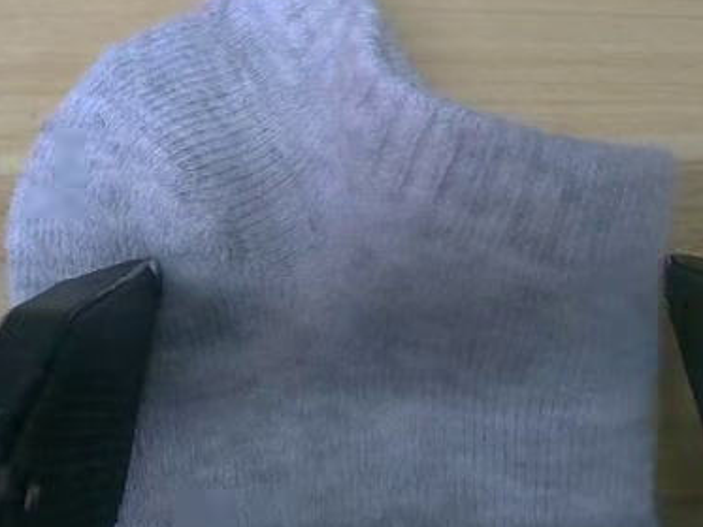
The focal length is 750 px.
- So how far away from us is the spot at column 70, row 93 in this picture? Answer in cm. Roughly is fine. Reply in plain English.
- From the lens, the spot at column 70, row 93 is about 11 centimeters away.
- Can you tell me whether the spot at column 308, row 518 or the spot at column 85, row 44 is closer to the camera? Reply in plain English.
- Out of the spot at column 308, row 518 and the spot at column 85, row 44, closest to the camera is the spot at column 308, row 518.
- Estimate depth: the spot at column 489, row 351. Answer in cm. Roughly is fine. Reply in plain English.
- Looking through the camera, the spot at column 489, row 351 is about 9 centimeters away.
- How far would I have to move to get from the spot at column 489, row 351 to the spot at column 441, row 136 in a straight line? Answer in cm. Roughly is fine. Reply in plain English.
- The real-world distance between the spot at column 489, row 351 and the spot at column 441, row 136 is approximately 3 centimeters.
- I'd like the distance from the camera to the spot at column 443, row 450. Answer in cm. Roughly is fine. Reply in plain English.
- In this image, the depth of the spot at column 443, row 450 is roughly 9 centimeters.
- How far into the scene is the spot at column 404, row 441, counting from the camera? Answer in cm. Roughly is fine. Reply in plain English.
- In camera coordinates, the spot at column 404, row 441 has a depth of 9 centimeters.
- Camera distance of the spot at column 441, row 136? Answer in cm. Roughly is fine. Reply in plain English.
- Along the camera's viewing axis, the spot at column 441, row 136 is 10 centimeters out.
